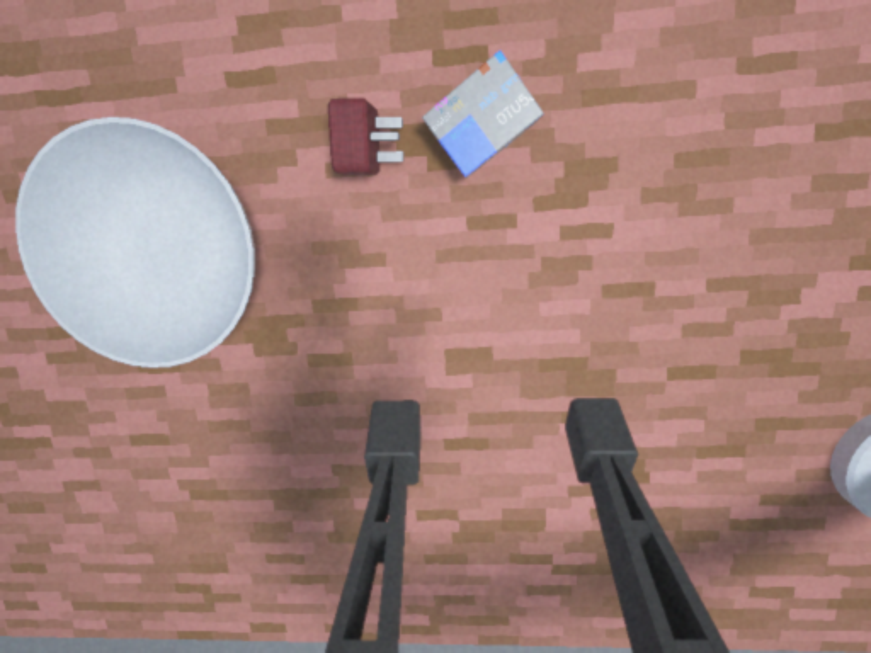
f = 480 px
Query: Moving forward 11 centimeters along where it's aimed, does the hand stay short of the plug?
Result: Yes
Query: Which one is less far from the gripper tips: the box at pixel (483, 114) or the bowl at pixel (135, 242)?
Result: box
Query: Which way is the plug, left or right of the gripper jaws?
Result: left
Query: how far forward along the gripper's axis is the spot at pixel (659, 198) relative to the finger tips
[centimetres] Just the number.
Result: 25.1
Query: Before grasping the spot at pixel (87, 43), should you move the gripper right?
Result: No
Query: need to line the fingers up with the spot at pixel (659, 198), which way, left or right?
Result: right
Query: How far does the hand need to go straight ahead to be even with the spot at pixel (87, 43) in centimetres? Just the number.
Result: 32.2
